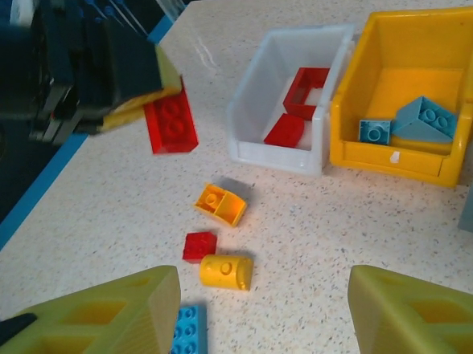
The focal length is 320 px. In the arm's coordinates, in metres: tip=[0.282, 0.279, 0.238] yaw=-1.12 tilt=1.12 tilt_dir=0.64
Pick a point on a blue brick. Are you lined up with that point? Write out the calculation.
Blue brick: at (422, 120)
Going straight down, the gripper lands at: (360, 350)
Error right in the image ≈ 0.105 m
Error up in the image ≈ 0.198 m
Image right, in the arm's axes = (cos(yaw), sin(yaw)) = (cos(-1.12), sin(-1.12)) = (0.436, -0.900)
Image up, in the arm's axes = (-sin(yaw), cos(yaw)) = (0.900, 0.436)
Move = error right · image right + error up · image up = 0.105 · (0.436, -0.900) + 0.198 · (0.900, 0.436) = (0.224, -0.008) m
New position = tip + move = (0.282, 0.279) + (0.224, -0.008) = (0.506, 0.271) m
Distance to move = √(0.224² + (-0.008)²) = 0.224 m
Lined up (within 0.02 m)? 0.224 ≥ 0.02, so no
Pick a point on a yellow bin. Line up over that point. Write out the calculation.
Yellow bin: at (413, 53)
Going straight down, the gripper lands at: (360, 350)
Error right in the image ≈ 0.125 m
Error up in the image ≈ 0.299 m
Image right, in the arm's axes = (cos(yaw), sin(yaw)) = (cos(-1.12), sin(-1.12)) = (0.436, -0.900)
Image up, in the arm's axes = (-sin(yaw), cos(yaw)) = (0.900, 0.436)
Move = error right · image right + error up · image up = 0.125 · (0.436, -0.900) + 0.299 · (0.900, 0.436) = (0.324, 0.018) m
New position = tip + move = (0.282, 0.279) + (0.324, 0.018) = (0.606, 0.297) m
Distance to move = √(0.324² + 0.018²) = 0.324 m
Lined up to begin with (within 0.02 m)? 0.324 ≥ 0.02, so no
